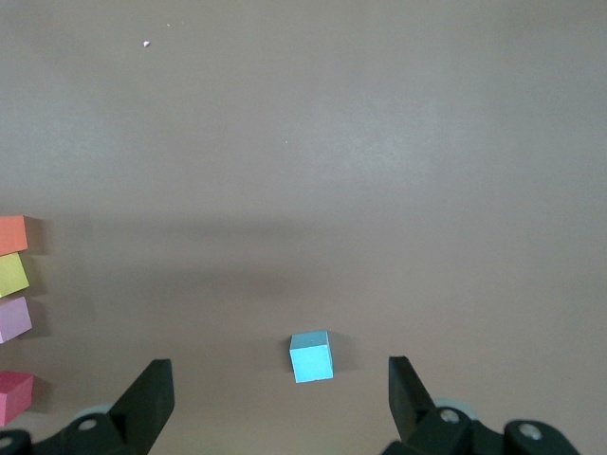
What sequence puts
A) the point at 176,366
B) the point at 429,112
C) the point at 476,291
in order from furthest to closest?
the point at 176,366, the point at 476,291, the point at 429,112

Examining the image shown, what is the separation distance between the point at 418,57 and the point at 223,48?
306 mm

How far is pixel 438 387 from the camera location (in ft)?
2.108

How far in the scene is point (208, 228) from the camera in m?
0.617

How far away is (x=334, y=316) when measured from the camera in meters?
0.631

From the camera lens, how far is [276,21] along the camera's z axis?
0.566 meters

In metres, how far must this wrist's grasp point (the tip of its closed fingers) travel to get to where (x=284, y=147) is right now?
0.471

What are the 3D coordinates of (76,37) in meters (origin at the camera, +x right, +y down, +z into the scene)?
(-0.366, -0.306, 0.580)

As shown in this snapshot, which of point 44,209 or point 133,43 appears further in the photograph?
point 44,209

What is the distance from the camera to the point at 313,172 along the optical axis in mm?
598

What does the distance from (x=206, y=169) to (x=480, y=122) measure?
17.55 inches

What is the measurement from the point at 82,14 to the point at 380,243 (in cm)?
60.0

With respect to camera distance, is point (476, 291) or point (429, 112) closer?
point (429, 112)

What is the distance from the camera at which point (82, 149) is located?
0.606 meters

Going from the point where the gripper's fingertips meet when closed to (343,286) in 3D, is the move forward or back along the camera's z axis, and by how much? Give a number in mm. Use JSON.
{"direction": "forward", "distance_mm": 459}

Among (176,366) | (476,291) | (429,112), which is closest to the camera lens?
(429,112)

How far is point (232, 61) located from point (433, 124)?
33.4cm

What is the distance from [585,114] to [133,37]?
723mm

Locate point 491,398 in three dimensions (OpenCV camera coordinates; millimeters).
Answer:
(328, 300, 642)

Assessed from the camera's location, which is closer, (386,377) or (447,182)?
(447,182)

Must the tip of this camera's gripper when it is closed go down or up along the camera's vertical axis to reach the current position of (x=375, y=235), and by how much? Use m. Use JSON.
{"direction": "up", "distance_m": 0.049}

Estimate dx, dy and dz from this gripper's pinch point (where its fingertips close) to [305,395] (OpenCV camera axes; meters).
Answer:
(0.011, 0.239, 0.490)

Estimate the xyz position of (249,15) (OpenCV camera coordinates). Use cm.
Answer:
(-8.7, -33.2, 56.6)

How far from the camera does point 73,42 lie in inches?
22.89

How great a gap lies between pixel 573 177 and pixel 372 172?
1.057 feet

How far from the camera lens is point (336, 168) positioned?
1.952 ft

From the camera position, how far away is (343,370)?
64.4 centimetres
